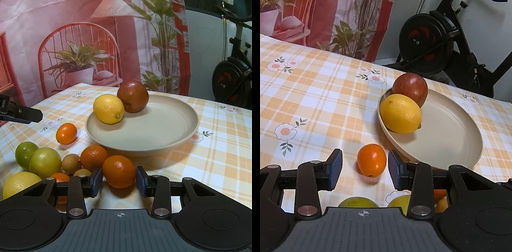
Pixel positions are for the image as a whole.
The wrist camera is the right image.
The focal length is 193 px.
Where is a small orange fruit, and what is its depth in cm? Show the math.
Location: (371, 159)
Endpoints: (369, 178), (374, 143)
Size in the image = sqrt((374 - 369)^2 + (178 - 143)^2) = 35 px
Actual size: about 4.1 cm
Distance = focal length * actual size / size in the image = 193 * 4.1 / 35 = 22.6 cm
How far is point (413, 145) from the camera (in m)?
0.279
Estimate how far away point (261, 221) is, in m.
0.050
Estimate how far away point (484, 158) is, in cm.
29.3
